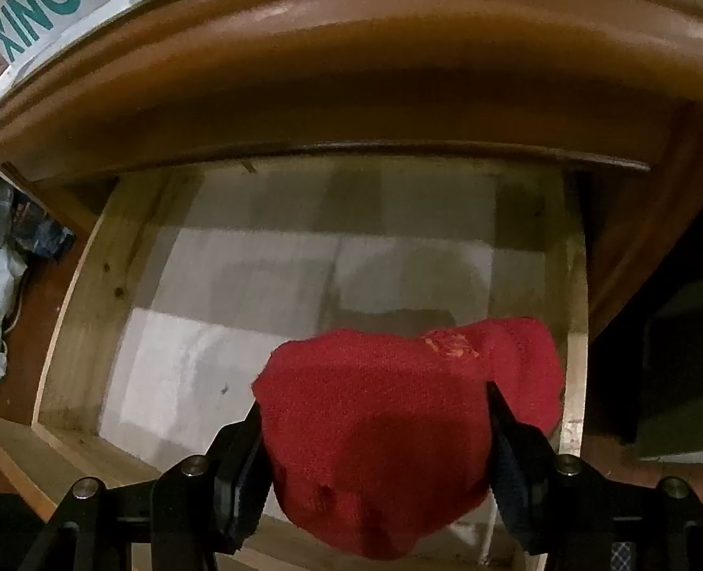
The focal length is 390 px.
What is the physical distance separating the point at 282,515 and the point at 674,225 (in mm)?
267

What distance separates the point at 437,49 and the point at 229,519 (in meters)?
0.100

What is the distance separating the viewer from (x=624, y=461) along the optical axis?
0.355 m

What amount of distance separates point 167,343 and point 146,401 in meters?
0.052

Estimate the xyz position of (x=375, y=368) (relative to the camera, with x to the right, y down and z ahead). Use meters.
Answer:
(0.006, 0.020, 0.092)

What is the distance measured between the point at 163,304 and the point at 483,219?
0.879 ft

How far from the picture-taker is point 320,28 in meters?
0.064

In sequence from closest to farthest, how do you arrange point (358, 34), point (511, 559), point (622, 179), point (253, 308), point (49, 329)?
point (358, 34) → point (622, 179) → point (511, 559) → point (253, 308) → point (49, 329)

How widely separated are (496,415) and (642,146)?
0.322 feet

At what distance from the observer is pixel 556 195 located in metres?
0.203

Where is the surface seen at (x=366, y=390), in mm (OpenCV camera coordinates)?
(3, 24, 89)

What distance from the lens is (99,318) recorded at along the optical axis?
29.1cm

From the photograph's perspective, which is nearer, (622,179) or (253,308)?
(622,179)

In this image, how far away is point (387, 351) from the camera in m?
0.095

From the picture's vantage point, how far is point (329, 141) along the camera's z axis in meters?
0.140

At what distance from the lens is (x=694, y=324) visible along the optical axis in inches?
8.70

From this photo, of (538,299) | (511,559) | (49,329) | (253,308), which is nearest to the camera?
(511,559)

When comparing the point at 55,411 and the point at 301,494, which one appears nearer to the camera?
the point at 301,494

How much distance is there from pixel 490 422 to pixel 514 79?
92 mm

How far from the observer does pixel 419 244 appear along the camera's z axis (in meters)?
0.270

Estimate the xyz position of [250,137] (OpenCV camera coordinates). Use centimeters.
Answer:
(-4.1, -5.9, 14.7)

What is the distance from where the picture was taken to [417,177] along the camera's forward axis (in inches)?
11.56
